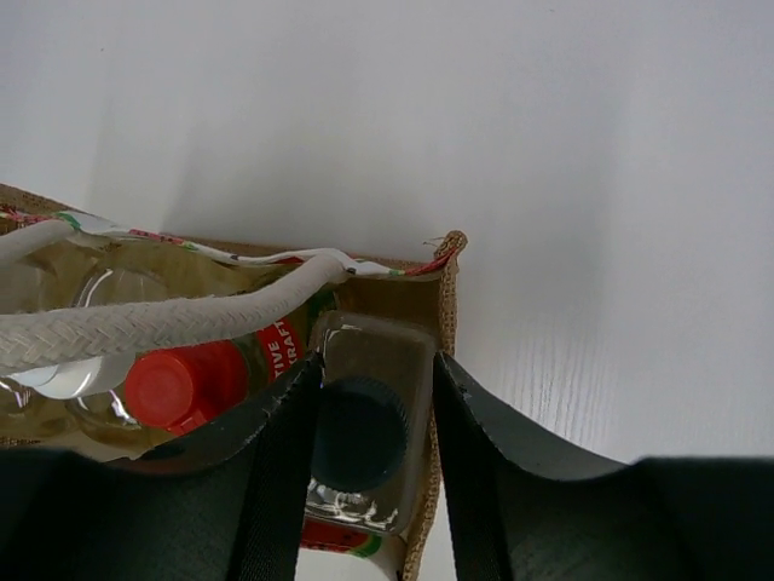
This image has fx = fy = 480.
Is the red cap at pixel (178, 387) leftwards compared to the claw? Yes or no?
yes

